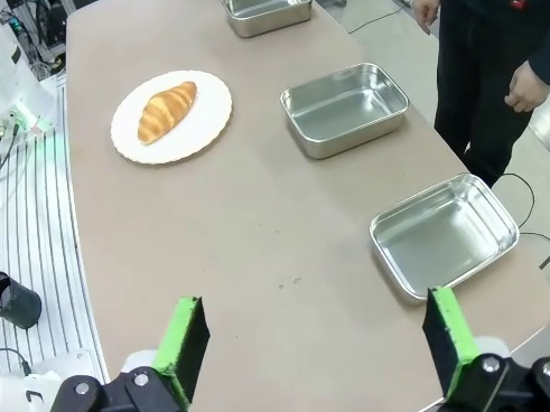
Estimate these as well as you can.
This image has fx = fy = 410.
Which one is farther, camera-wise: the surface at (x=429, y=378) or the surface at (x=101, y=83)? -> the surface at (x=101, y=83)
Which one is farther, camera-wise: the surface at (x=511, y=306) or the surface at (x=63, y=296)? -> the surface at (x=63, y=296)
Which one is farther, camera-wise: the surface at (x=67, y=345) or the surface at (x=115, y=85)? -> the surface at (x=115, y=85)
